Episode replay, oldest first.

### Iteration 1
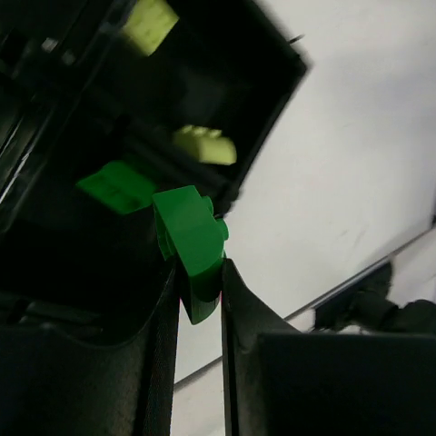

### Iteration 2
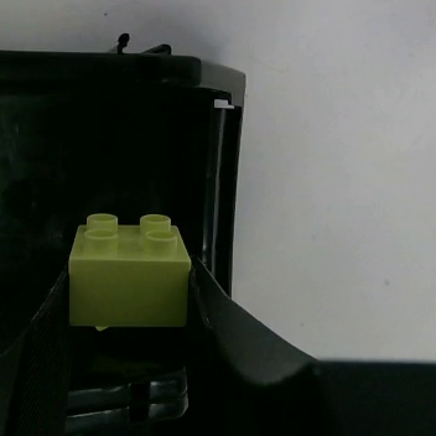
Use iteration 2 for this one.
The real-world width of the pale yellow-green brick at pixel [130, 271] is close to 31 mm.
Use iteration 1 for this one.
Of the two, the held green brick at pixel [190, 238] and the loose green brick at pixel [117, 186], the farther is the loose green brick.
